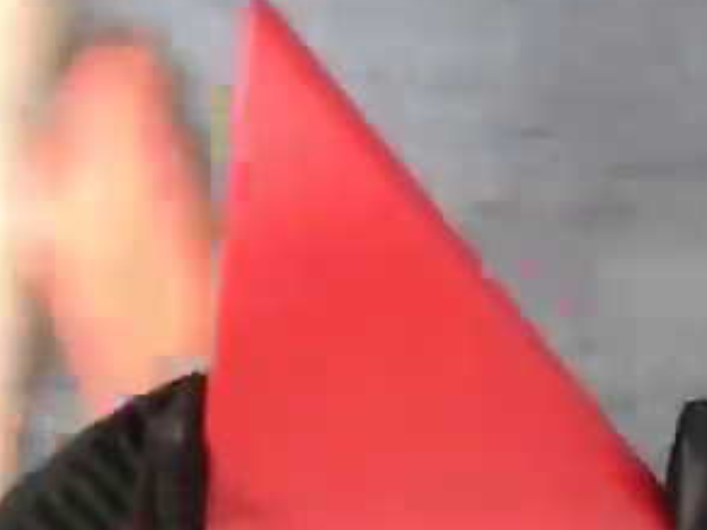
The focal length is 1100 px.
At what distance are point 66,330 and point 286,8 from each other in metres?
0.065

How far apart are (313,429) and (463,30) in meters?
0.083

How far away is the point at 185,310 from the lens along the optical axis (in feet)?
0.599

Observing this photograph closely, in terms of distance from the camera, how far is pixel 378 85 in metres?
0.175

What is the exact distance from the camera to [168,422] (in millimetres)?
112

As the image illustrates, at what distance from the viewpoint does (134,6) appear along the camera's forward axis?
0.170 meters

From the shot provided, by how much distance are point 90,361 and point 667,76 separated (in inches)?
4.14

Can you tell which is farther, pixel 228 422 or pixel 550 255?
pixel 550 255

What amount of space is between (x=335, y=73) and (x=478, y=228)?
0.037m

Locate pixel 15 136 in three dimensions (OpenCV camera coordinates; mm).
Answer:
(-54, -20, 173)

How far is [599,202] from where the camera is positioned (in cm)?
18.5

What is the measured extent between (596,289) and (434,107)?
45mm

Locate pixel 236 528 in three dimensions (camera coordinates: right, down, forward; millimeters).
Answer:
(-12, 28, 117)

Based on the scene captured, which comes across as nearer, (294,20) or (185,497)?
(185,497)

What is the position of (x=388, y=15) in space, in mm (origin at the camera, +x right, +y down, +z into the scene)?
(5, -39, 170)

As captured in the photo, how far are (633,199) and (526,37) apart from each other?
0.034 metres

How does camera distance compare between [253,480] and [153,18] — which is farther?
[153,18]

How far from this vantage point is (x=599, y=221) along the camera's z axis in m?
0.187

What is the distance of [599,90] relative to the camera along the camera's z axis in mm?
175

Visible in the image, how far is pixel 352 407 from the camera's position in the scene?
0.362 ft

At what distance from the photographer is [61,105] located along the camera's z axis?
0.551ft
